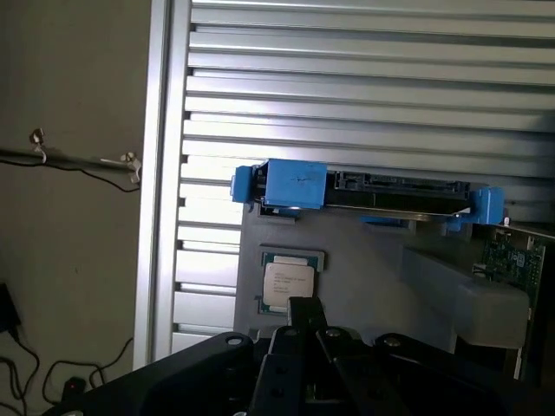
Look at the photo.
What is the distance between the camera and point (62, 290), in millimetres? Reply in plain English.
The camera is separated from point (62, 290) by 1207 mm.
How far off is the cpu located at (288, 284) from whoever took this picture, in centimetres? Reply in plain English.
From where the picture was taken, the cpu located at (288, 284) is about 29.1 cm away.
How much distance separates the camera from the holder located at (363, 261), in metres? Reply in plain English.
Along the camera's viewing axis, the holder located at (363, 261) is 0.301 m out.
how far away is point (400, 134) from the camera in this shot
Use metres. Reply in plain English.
The camera is separated from point (400, 134) by 0.303 m.
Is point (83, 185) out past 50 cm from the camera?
Yes
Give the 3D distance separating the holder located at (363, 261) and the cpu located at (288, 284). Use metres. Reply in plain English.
The cpu located at (288, 284) lies at a distance from the holder located at (363, 261) of about 0.070 m.
